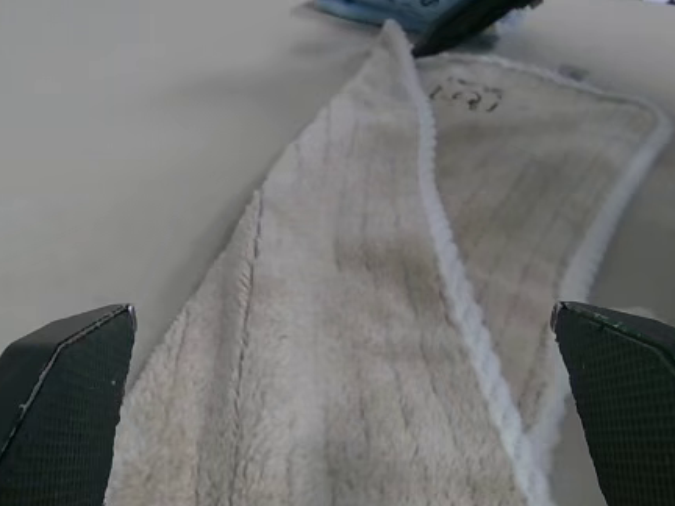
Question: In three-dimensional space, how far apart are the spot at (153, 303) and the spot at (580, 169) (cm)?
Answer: 22.9 centimetres.

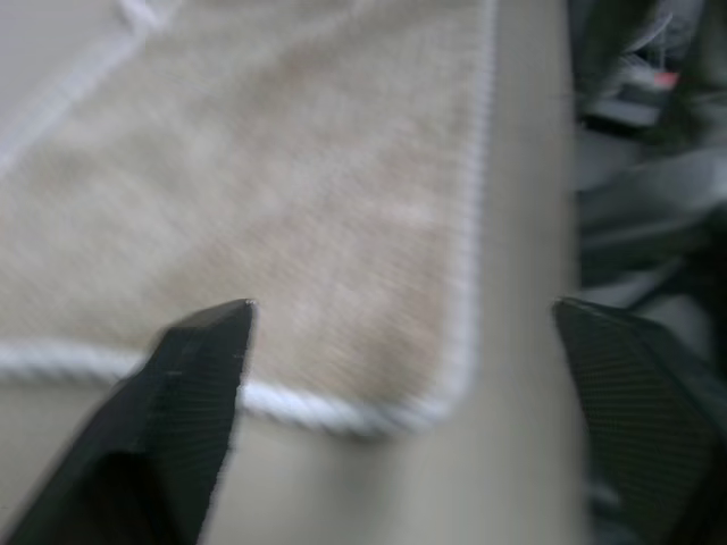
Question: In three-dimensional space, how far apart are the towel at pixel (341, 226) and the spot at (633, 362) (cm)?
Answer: 12.9 centimetres.

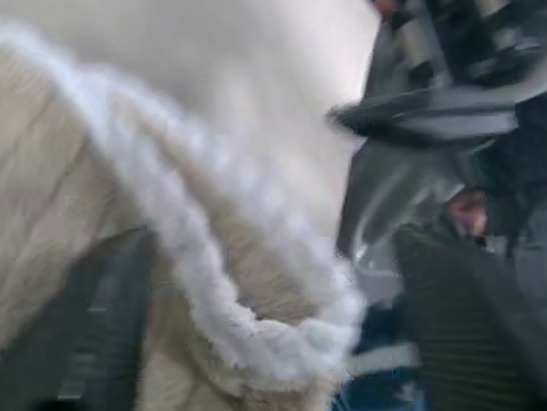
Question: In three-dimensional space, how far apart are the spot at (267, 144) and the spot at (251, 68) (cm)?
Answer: 5.0 centimetres.

